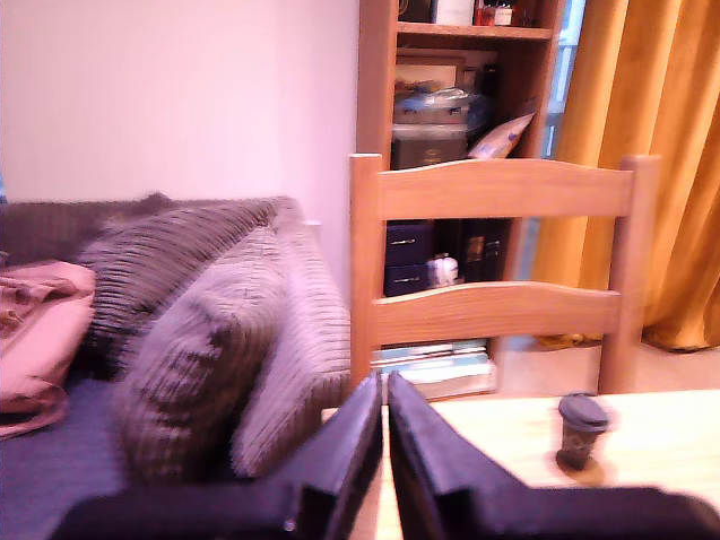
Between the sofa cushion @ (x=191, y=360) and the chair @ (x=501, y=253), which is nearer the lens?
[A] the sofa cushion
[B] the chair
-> A
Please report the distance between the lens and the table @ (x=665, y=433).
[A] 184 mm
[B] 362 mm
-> B
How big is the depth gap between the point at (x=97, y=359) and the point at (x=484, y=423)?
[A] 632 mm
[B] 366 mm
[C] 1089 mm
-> B
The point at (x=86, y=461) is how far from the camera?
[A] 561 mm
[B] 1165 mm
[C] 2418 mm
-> A
